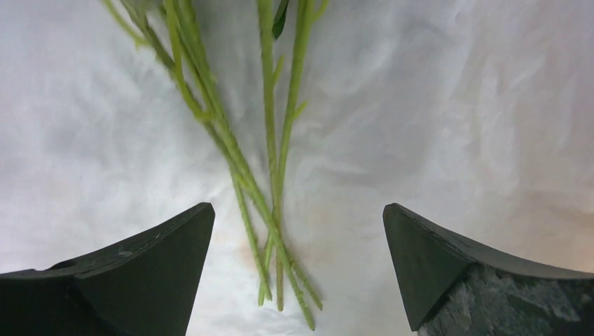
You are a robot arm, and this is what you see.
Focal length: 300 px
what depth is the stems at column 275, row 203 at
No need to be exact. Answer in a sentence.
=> Along the camera's viewing axis, the stems at column 275, row 203 is 215 millimeters out.
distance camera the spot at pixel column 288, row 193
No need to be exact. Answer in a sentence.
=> The camera sees the spot at pixel column 288, row 193 at a depth of 212 millimeters.
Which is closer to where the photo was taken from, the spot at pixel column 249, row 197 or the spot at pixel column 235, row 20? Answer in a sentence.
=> Of the two, the spot at pixel column 249, row 197 and the spot at pixel column 235, row 20, the one nearest the camera is the spot at pixel column 235, row 20.
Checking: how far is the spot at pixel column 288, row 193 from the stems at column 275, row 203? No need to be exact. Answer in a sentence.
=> The straight-line distance between the spot at pixel column 288, row 193 and the stems at column 275, row 203 is 12 millimeters.
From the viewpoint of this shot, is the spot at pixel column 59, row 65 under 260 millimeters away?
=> yes
